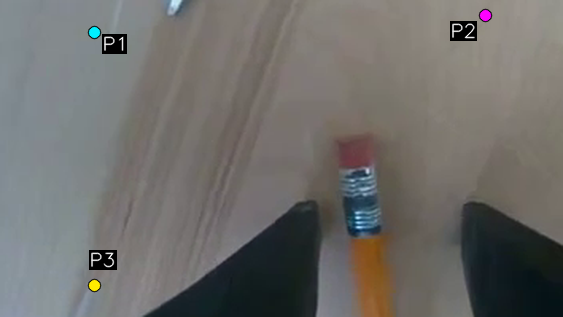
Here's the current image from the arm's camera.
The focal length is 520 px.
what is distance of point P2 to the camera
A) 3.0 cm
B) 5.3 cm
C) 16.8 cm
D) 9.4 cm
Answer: D
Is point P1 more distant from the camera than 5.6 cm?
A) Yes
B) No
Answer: A
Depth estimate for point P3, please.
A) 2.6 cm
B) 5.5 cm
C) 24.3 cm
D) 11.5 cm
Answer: D
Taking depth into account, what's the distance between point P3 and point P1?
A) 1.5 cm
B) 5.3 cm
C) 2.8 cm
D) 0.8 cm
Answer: B
